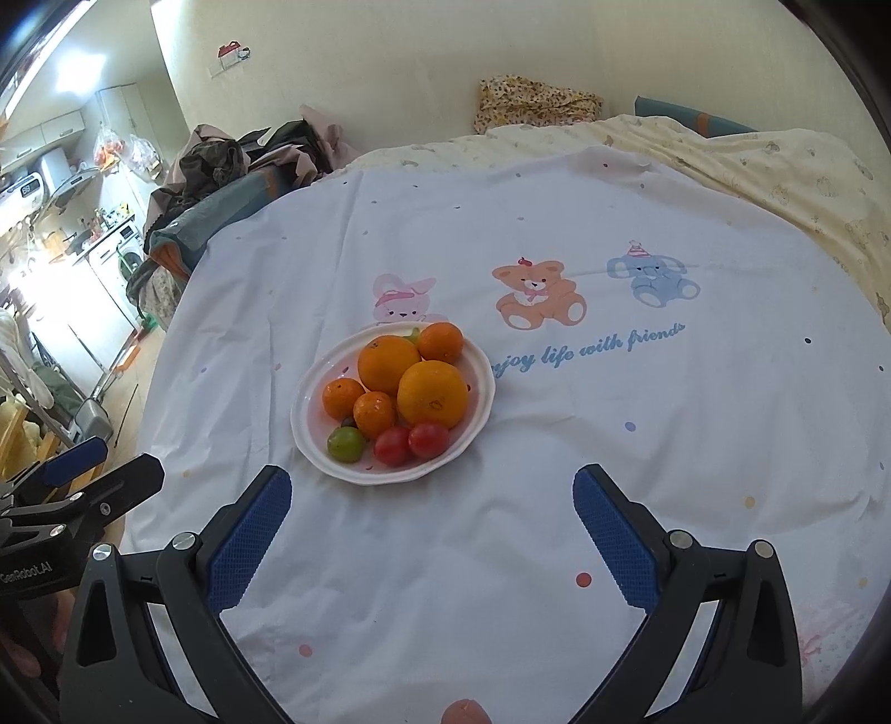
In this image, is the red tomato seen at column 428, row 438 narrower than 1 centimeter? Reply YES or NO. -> NO.
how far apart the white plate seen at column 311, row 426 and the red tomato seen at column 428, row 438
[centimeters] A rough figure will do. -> Approx. 13 centimeters.
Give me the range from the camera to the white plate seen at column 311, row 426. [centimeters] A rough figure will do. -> Approx. 32 centimeters.
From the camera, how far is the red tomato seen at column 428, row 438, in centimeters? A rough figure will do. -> Approx. 27 centimeters.
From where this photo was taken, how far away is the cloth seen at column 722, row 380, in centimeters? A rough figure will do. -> Approx. 24 centimeters.
